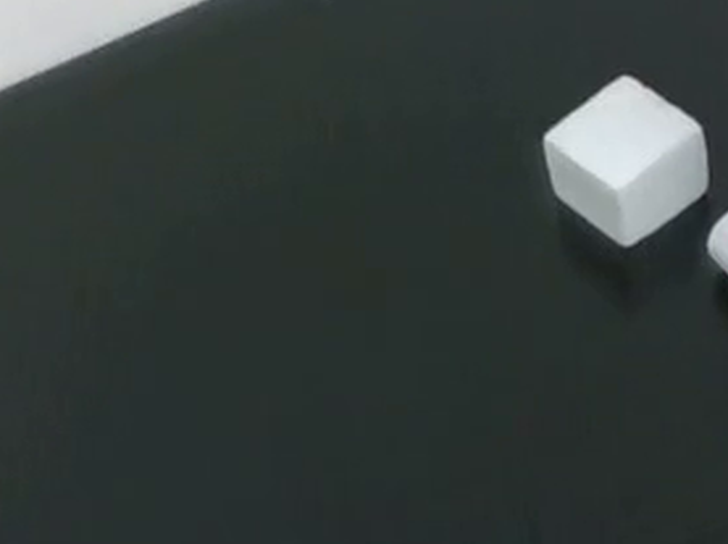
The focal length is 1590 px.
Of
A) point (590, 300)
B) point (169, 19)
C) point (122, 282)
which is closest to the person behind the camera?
point (590, 300)

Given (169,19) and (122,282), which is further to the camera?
(169,19)

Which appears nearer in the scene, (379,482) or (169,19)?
(379,482)

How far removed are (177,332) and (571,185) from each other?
13.3cm

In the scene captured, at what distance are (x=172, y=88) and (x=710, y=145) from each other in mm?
204

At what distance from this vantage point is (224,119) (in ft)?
1.890

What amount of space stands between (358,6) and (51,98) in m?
0.121

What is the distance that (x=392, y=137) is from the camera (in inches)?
21.52

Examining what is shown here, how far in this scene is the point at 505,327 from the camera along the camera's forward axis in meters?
0.476

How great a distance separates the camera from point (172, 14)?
63.0 cm

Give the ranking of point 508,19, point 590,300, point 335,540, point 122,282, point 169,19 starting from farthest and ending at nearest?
point 169,19
point 508,19
point 122,282
point 590,300
point 335,540

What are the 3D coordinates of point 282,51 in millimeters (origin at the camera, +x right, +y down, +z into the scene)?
(-30, -81, 595)

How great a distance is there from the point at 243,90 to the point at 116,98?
5.0 centimetres

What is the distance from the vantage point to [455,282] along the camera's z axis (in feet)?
1.620

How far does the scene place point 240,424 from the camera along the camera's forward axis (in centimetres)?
47.6

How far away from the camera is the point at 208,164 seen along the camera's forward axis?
56.2cm

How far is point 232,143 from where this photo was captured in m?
0.566

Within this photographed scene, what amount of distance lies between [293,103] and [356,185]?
2.11 inches

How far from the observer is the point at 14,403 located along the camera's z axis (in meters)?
0.506

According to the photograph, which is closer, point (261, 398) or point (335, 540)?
point (335, 540)

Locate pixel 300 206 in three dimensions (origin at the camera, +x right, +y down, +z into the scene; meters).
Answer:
(-0.021, -0.022, 0.535)

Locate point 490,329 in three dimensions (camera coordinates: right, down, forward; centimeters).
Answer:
(3.8, 1.7, 47.7)

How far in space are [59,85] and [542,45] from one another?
0.611 ft
